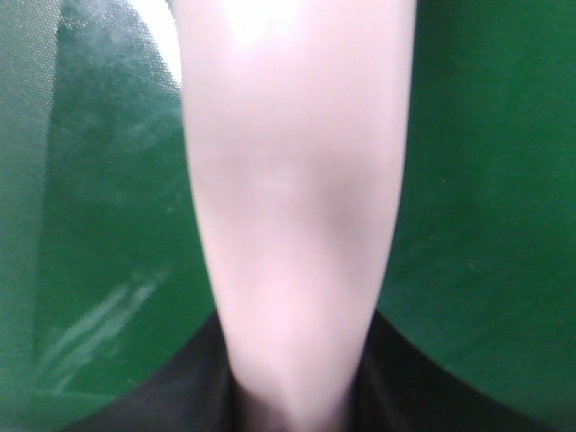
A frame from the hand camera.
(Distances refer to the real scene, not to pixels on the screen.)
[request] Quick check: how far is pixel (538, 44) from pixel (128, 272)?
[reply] About 19.7 centimetres.
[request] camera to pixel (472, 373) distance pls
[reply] About 21.3 centimetres.
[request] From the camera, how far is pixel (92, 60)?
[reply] About 18.0 centimetres.
